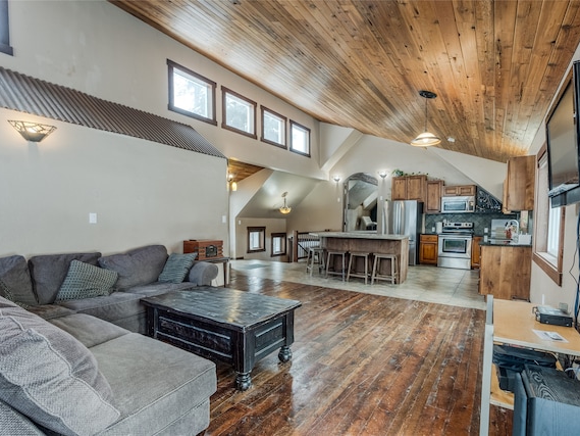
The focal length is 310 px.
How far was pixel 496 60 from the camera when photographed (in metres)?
2.51

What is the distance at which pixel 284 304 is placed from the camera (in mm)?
2688

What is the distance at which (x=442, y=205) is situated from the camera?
310 inches

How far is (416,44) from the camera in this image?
2.60 m

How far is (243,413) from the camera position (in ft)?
6.33

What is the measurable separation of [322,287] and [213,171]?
2756mm

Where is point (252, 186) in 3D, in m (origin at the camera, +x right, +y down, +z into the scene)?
(-1.03, -0.86, 8.32)

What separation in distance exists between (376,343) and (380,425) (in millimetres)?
1247

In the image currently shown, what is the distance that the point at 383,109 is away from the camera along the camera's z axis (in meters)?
5.07

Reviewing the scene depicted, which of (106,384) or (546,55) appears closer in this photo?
(106,384)

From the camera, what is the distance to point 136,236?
13.1 ft

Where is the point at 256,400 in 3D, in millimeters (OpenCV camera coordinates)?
(-227, 1226, 2064)

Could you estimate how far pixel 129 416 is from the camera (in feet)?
4.23

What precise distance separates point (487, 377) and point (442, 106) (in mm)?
3568

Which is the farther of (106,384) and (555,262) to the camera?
(555,262)

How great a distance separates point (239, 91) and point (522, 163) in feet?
15.9

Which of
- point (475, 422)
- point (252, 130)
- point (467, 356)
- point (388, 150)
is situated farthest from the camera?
point (388, 150)

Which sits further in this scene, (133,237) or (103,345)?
(133,237)

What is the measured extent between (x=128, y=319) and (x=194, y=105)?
146 inches

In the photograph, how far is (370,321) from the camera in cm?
370

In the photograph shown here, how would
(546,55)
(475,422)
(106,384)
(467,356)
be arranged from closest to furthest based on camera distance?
(106,384) < (475,422) < (546,55) < (467,356)

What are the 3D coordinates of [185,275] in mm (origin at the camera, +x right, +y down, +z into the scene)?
(-1287, 698, 3757)

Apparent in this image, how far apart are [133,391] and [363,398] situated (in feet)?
4.80
